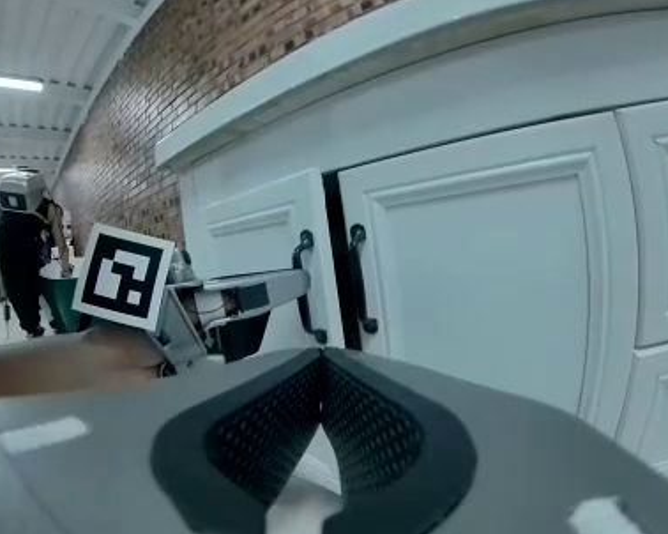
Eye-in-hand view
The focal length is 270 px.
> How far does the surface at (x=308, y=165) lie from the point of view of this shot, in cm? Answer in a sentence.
In this image, the depth of the surface at (x=308, y=165) is roughly 29.5 cm.
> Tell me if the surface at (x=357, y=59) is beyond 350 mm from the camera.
No
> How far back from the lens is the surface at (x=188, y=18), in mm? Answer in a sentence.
The estimated depth of the surface at (x=188, y=18) from the camera is 985 mm.
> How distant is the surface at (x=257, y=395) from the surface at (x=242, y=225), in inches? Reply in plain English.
Straight-line distance, the surface at (x=242, y=225) to the surface at (x=257, y=395): 12.7 in.
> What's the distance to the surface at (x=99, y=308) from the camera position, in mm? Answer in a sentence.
The surface at (x=99, y=308) is at a depth of 154 mm.
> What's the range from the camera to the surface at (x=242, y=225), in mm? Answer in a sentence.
The surface at (x=242, y=225) lies at roughly 365 mm from the camera.
